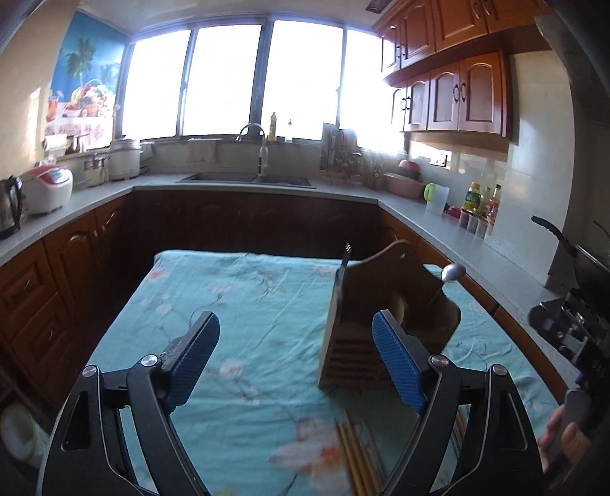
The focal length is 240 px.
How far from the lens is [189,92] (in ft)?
4.977

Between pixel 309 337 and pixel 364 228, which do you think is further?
pixel 364 228

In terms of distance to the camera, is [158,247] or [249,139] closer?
[158,247]

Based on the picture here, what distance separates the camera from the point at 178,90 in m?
1.481

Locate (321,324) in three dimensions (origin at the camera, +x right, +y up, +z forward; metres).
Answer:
(0.046, -0.122, 0.377)

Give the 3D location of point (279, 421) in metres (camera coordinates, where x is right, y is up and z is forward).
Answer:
(-0.016, -0.192, 0.215)

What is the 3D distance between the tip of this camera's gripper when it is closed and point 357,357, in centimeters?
14.9

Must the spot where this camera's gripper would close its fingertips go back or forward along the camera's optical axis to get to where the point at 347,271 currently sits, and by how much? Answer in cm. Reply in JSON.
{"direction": "forward", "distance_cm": 12.8}

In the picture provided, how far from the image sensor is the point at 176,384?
6.5cm

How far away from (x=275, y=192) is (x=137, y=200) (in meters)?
0.823

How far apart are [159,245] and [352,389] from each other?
1358mm

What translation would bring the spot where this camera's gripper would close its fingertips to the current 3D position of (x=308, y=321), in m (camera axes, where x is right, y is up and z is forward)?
(0.025, -0.083, 0.252)

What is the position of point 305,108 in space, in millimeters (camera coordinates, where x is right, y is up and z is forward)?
(93, 1135, 1642)

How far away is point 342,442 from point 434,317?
17.7 centimetres

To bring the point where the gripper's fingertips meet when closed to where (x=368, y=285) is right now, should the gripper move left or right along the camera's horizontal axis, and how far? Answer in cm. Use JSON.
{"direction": "right", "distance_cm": 8.5}

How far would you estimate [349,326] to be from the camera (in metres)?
0.216

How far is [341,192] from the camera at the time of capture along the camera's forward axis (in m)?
1.279

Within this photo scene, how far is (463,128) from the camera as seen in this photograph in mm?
774

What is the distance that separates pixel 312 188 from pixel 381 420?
3.868 ft

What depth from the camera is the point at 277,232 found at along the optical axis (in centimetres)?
128.7

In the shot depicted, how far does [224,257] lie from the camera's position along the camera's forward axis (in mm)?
547

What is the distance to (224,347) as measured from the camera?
0.307 m

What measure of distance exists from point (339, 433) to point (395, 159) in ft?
5.869

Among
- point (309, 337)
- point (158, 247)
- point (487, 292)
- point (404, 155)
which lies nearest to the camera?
point (309, 337)

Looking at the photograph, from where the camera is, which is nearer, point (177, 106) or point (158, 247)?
point (158, 247)

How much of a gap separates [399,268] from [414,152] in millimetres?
1884

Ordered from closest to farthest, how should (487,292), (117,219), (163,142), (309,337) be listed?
(309,337), (487,292), (117,219), (163,142)
